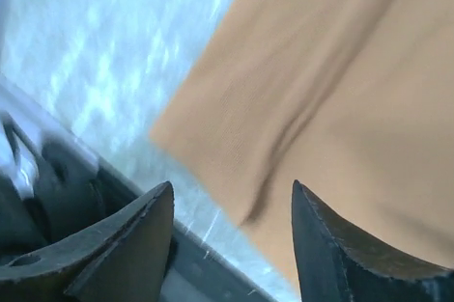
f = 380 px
Q: How far into the scene is the fabric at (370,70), counting from the camera (metres)? Use a full sentence.
A: The fabric sits 0.231 m from the camera.
Q: On which side, left or right, of the fingers is the fabric? Use a full sentence.
A: In this image, the fabric sits on the gripper's right.
